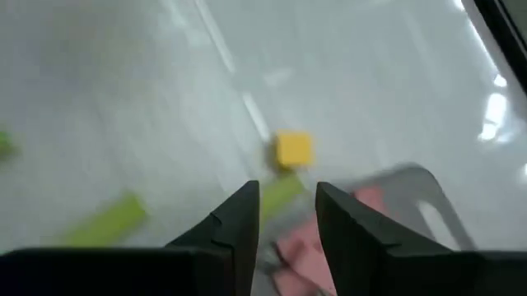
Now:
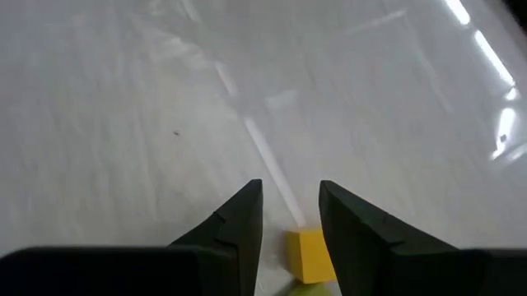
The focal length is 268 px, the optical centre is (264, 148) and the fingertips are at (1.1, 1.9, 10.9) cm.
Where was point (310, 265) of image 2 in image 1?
[288, 151]
